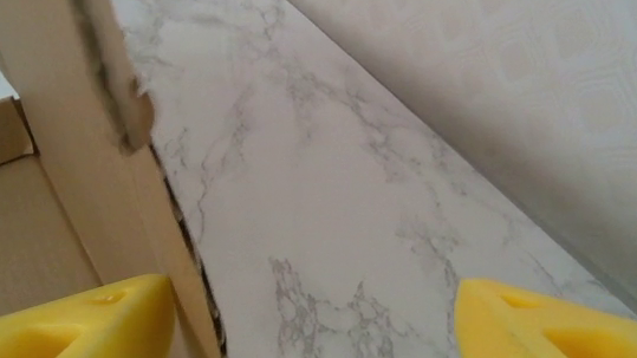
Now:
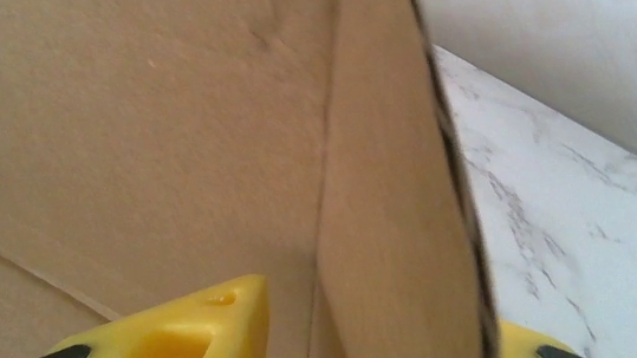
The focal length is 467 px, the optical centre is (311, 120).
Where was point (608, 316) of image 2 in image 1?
out of view
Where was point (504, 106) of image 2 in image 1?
[485, 208]
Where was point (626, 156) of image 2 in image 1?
[590, 280]
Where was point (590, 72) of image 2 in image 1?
[571, 193]
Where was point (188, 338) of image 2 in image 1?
on the gripper
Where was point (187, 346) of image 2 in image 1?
on the gripper
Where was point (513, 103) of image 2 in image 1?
[496, 207]
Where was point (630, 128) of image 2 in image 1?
[603, 255]
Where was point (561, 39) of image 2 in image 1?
[548, 157]
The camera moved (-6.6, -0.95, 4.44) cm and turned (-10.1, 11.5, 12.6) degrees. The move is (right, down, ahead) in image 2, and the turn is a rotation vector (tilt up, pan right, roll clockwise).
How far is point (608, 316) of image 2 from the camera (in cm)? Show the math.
Match in image 1: out of view, so can't triangulate
Estimated depth ~ 21.2 cm
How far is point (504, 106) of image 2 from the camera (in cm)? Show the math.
Match in image 1: (485, 208)
Lens distortion: small
Without the rotation = (485, 208) rotated by (10.1, -11.5, -12.6) degrees = (389, 95)
Shift in x = 389 - 504 = -115 px
Pixels from centre = 389 - 311 = 78 px
Depth = (focal length * move right - pixels from centre * move ahead) / shift = (467 * (-6.6) - 78 * 4.44) / (-115) = (-3082.2 - 346.32) / (-115) = -3428.52 / (-115) = 29.8 cm
